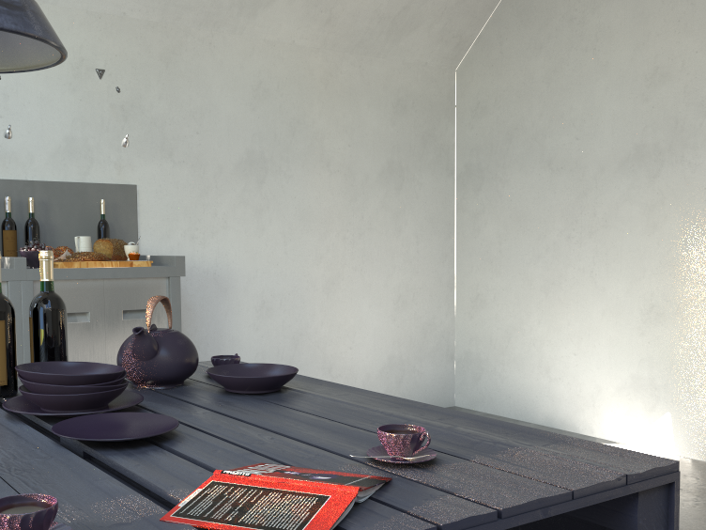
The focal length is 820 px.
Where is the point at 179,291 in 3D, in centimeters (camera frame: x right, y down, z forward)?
(-84, 13, 393)

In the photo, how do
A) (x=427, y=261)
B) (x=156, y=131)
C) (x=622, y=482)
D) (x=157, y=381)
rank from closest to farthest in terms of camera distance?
1. (x=622, y=482)
2. (x=157, y=381)
3. (x=156, y=131)
4. (x=427, y=261)

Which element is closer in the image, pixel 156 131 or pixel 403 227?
pixel 156 131

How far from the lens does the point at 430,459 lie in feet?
4.36

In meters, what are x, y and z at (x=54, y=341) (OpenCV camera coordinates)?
(-0.73, 0.19, 1.95)

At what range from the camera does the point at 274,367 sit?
6.92 ft

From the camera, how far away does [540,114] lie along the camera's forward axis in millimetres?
5291

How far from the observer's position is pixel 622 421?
486 centimetres

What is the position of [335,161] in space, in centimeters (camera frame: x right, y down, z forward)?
(-11, -65, 522)

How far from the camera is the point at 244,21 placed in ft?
15.5

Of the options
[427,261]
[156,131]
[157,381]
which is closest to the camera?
[157,381]

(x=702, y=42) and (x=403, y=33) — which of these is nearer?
(x=702, y=42)

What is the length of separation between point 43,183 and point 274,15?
5.51ft

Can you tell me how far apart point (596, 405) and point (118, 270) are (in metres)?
2.93

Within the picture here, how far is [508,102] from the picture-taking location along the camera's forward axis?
5.49m

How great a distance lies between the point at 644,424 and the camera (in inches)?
187

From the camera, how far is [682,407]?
457 centimetres

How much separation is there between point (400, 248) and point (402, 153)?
0.63m

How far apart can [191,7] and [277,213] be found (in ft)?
4.11

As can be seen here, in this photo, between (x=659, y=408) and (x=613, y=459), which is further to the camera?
(x=659, y=408)

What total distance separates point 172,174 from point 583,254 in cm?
247

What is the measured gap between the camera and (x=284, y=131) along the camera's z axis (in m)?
4.98

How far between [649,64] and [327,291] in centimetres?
225
